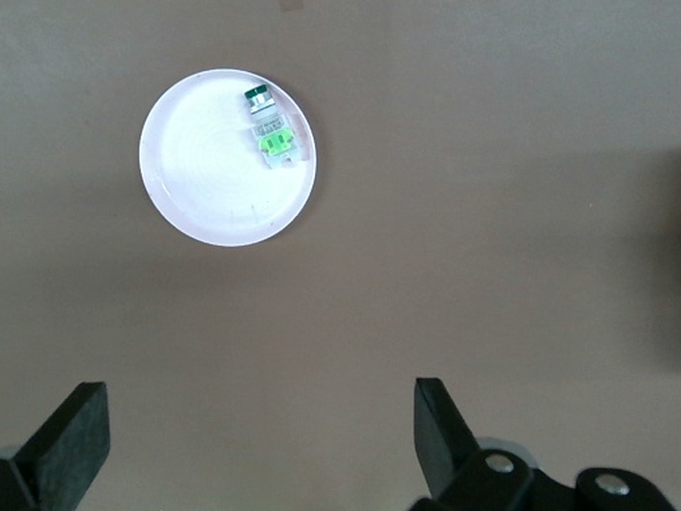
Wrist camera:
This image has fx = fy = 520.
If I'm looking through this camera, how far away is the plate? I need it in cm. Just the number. 56.2
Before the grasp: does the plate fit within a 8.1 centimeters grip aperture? Nope.
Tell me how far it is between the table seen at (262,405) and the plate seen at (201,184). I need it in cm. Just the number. 27.5
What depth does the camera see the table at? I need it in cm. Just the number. 61.6
